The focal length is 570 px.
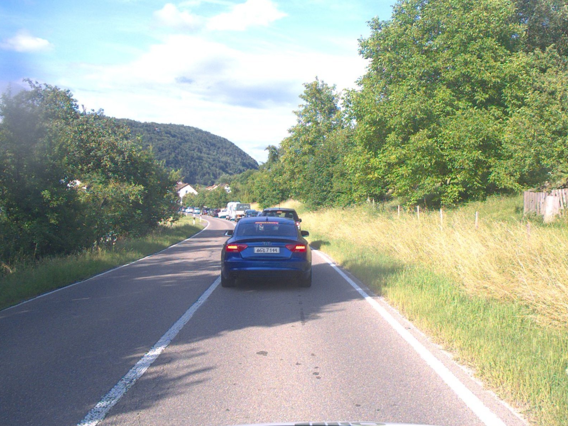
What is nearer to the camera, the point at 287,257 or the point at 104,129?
the point at 287,257

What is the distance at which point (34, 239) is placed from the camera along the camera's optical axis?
653 inches

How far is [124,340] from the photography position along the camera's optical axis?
6.85 meters

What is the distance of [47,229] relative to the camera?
16607mm

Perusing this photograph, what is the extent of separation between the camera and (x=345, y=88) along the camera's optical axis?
30840 millimetres

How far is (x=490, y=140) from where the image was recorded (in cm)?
2654

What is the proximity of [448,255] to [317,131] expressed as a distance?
48422 millimetres

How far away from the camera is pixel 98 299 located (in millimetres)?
9915

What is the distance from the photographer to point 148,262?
1740 centimetres

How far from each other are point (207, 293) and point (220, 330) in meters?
3.26

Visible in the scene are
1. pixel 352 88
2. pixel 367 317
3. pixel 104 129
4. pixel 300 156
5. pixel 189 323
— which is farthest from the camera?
pixel 300 156

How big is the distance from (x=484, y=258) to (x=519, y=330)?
4772 millimetres

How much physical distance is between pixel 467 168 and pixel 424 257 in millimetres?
13710

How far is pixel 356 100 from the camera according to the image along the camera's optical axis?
94.8 feet

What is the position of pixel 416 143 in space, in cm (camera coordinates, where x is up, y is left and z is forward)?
(305, -609, 2613)

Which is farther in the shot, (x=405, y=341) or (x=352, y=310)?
(x=352, y=310)

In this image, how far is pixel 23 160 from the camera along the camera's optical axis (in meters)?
17.9

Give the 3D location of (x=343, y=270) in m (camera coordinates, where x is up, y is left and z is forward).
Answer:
(-1.44, -1.56, 15.04)

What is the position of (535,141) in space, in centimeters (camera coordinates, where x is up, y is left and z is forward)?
(259, -960, 2146)

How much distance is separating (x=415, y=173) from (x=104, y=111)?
1547cm

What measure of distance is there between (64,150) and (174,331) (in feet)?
41.2

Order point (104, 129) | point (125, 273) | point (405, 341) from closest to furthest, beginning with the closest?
point (405, 341) → point (125, 273) → point (104, 129)

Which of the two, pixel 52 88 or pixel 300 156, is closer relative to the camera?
pixel 52 88
